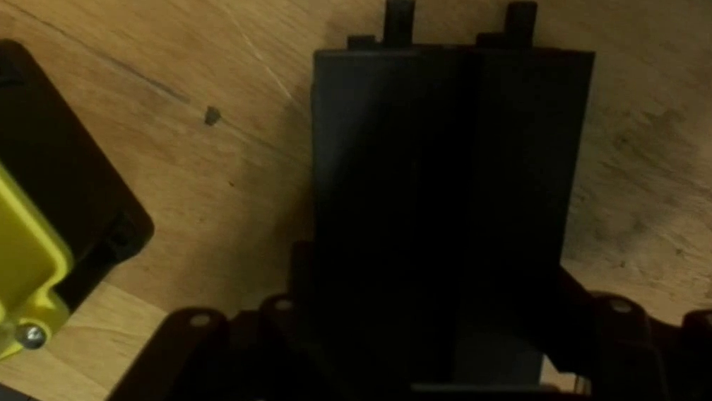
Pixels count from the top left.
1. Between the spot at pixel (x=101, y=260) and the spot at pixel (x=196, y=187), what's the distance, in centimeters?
3.9 cm
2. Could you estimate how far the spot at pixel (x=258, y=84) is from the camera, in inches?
6.4 in
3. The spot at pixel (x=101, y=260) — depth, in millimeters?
164 mm
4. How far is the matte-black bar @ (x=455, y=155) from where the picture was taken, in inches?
5.3 in
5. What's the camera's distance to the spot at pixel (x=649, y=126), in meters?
0.169 m
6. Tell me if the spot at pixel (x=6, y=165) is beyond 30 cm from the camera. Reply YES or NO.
NO
